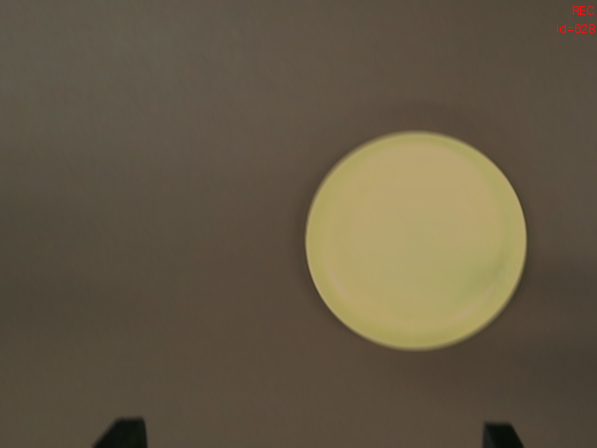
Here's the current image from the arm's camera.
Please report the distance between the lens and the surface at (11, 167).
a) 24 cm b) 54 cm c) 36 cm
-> b) 54 cm
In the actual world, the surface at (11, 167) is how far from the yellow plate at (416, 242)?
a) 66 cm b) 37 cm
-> b) 37 cm
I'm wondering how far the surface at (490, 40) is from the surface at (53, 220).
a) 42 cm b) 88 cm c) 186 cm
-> a) 42 cm
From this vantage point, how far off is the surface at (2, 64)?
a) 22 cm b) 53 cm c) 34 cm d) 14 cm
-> b) 53 cm
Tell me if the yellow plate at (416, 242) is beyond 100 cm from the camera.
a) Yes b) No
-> b) No
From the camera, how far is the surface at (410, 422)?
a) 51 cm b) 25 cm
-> a) 51 cm
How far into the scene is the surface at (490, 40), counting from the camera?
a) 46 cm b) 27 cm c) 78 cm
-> a) 46 cm
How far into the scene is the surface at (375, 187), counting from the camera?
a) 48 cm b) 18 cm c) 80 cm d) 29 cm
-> a) 48 cm
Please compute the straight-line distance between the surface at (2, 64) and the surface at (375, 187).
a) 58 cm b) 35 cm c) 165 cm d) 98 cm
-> b) 35 cm
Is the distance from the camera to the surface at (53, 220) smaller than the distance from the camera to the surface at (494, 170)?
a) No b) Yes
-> a) No
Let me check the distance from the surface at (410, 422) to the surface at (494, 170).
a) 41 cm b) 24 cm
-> b) 24 cm
